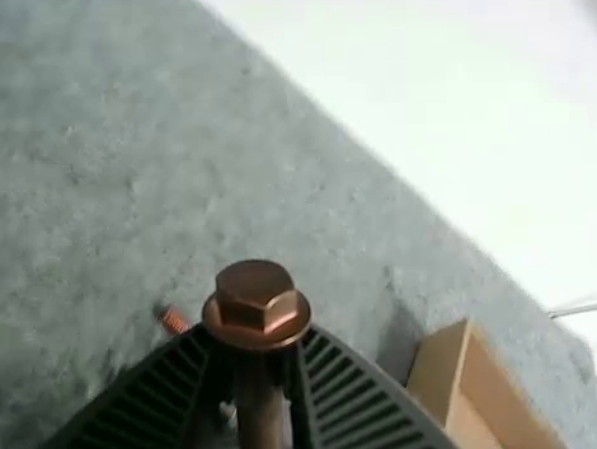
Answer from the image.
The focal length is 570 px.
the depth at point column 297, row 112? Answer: 50.5 centimeters.
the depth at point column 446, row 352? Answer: 41.2 centimeters.
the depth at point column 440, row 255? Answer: 59.8 centimeters.
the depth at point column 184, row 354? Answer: 11.4 centimeters.
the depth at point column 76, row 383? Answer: 21.6 centimeters.
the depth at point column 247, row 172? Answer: 39.2 centimeters.
